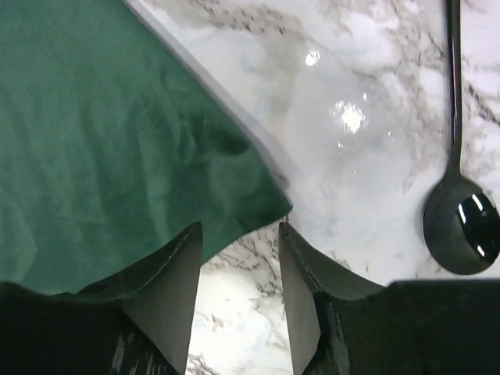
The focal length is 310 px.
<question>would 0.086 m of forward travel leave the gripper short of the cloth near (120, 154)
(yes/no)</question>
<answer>no</answer>
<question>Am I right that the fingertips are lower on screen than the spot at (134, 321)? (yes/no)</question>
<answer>no</answer>
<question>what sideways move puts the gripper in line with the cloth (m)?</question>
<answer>left: 0.068 m</answer>
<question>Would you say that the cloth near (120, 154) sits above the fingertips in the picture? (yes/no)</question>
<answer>yes</answer>
